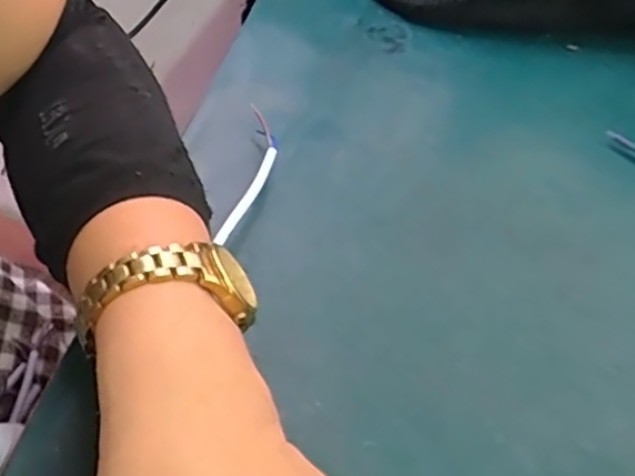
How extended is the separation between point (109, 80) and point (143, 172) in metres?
0.065

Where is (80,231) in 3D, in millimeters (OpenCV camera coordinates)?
(-85, -2, 231)

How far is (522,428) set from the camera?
279 millimetres

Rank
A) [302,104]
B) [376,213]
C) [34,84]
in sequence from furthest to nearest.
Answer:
[302,104] > [376,213] > [34,84]

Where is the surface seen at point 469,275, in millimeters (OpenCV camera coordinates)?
(70, 17, 327)

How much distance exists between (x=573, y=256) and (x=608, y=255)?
19 mm

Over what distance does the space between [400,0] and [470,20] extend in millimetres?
49

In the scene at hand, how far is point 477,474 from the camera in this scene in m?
0.265

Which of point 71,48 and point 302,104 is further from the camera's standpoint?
point 302,104

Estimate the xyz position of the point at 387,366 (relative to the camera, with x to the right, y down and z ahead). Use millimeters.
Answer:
(28, 53, 286)

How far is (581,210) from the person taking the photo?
0.371 meters

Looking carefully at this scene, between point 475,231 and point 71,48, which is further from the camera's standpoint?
point 475,231

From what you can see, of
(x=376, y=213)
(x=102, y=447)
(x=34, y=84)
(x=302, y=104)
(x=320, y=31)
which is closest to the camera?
(x=102, y=447)

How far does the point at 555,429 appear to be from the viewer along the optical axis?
0.924 ft

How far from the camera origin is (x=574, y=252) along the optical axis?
1.138ft

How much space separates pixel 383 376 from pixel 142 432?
13.4cm

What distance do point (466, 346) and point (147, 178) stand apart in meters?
0.155

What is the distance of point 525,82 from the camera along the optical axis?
435mm

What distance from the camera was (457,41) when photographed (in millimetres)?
453

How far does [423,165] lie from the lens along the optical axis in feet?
1.224

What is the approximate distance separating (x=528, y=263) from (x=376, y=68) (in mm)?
165

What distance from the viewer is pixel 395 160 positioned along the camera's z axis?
1.220ft
